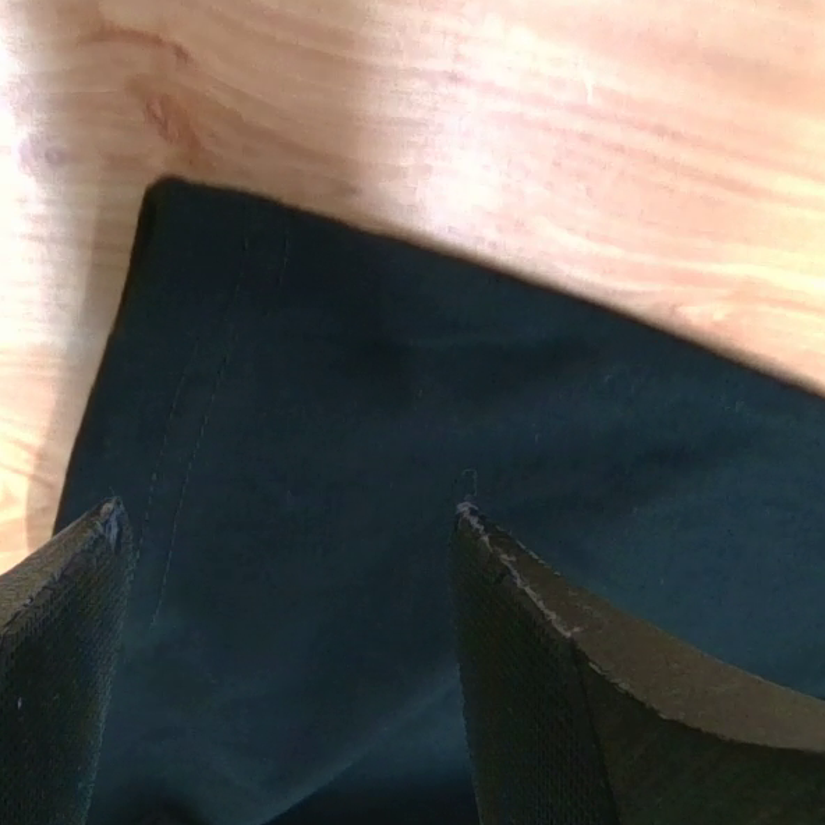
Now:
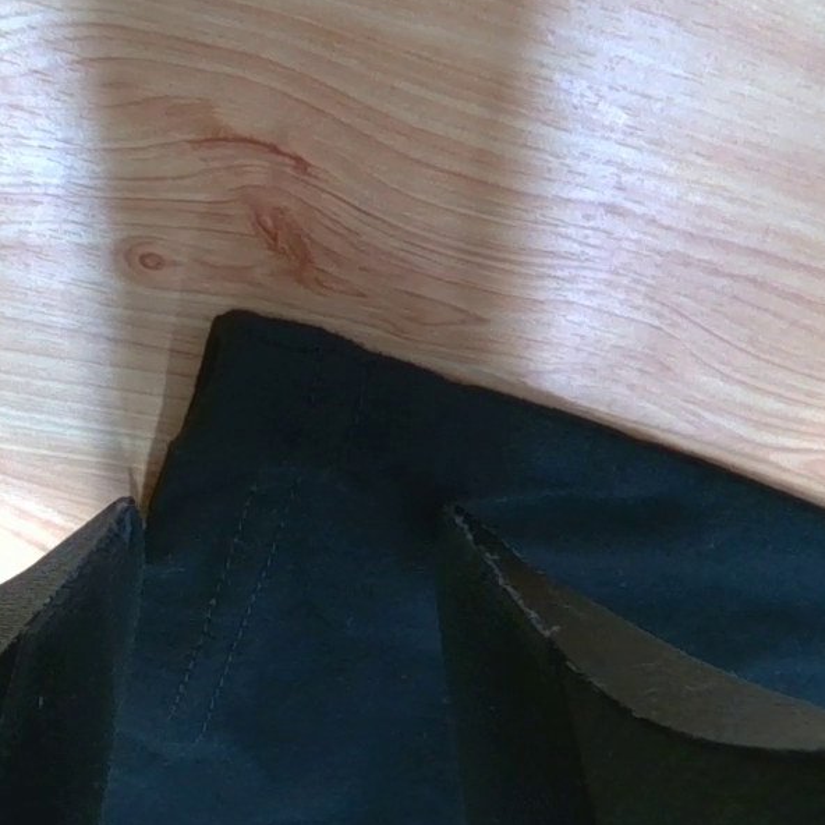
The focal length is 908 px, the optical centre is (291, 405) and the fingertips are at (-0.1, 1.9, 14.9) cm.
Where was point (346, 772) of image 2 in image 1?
[299, 643]
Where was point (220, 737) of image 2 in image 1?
[175, 613]
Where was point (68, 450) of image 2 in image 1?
out of view
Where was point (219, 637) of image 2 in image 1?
[162, 509]
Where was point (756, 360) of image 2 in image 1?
[595, 210]
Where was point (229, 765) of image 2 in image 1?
[186, 644]
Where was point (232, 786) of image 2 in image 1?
[190, 667]
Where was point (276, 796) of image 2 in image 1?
[233, 670]
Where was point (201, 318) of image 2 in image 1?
[105, 208]
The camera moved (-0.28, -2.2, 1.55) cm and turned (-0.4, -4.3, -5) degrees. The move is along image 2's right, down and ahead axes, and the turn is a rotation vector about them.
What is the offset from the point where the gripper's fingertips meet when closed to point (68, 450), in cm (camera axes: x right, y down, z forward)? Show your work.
Same point in image 1: out of view, so can't triangulate
Depth by eye: about 14.7 cm
Right of the camera = (x - centre x) * depth / focal length = (68 - 291) * 14.7 / 908 = -3.6 cm
Down from the camera = (y - centre y) * depth / focal length = (450 - 405) * 14.7 / 908 = 0.7 cm
From the fingertips = (right, down, depth) - fingertips = (-3.6, 0.7, 14.7) - (-0.1, 1.9, 14.9) = (-3.5, -1.2, -0.2) cm
Would closing now pinch that exact spot? maybe
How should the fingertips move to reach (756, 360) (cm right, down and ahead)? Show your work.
Same point in image 1: (595, 210)
Lens distortion: small
Without the rotation = (595, 210) rotated by (0.4, 4.3, 5) degrees = (690, 229)
Disparity in y = 229 - 360 = -131 px
Pixels from centre = 229 - 405 = -176 px
Depth = (focal length * move down - pixels from centre * move ahead) / disparity = (908 * (-2.2) - (-176) * 1.55) / (-131) = (-1997.6 - (-272.8)) / (-131) = -1724.8 / (-131) = 13.2 cm
Right of the camera = (x - centre x) * depth / focal length = (756 - 291) * 13.2 / 908 = 6.8 cm
Down from the camera = (y - centre y) * depth / focal length = (360 - 405) * 13.2 / 908 = -0.7 cm
From the fingertips = (right, down, depth) - fingertips = (6.8, -0.7, 13.2) - (-0.1, 1.9, 14.9) = (6.9, -2.6, -1.7) cm
Would closing now pinch that exact spot? no
